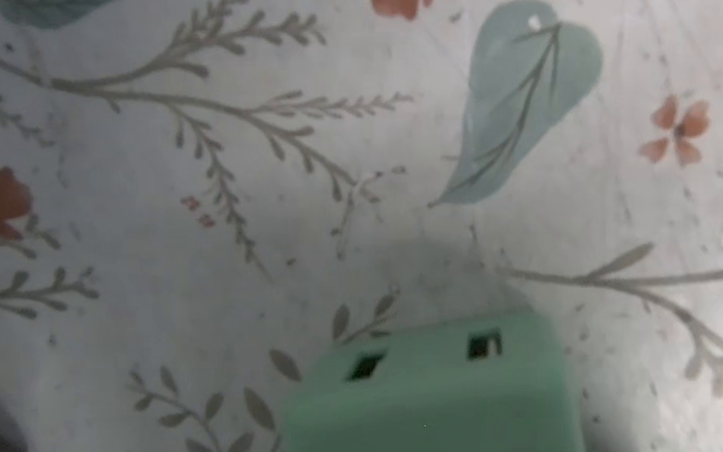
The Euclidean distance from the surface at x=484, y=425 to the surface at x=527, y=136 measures 1.7 inches.
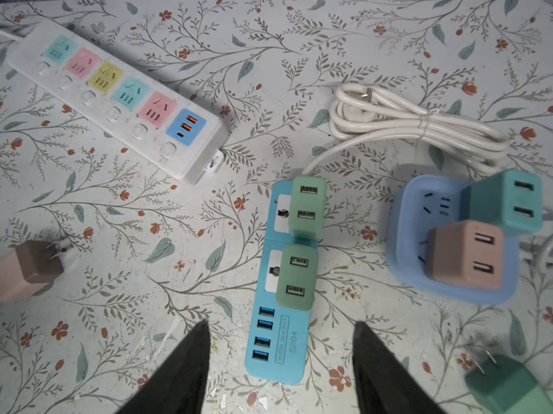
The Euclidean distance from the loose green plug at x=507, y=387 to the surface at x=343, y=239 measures 6.1 inches.
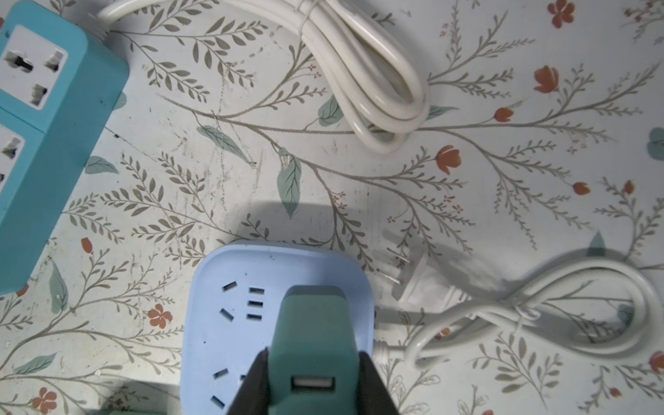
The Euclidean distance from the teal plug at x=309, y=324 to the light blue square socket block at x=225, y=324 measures 2.9 inches.
